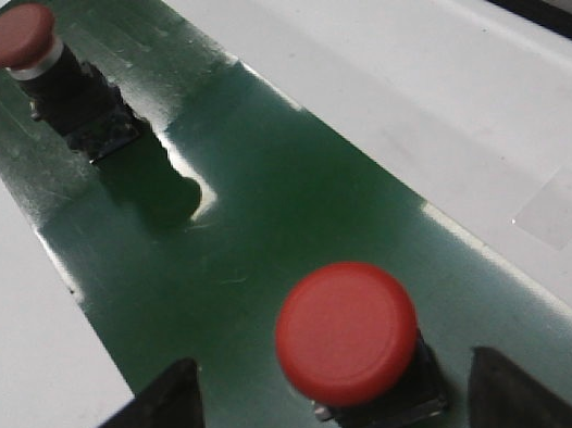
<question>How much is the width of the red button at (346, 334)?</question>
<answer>0.041 m.</answer>
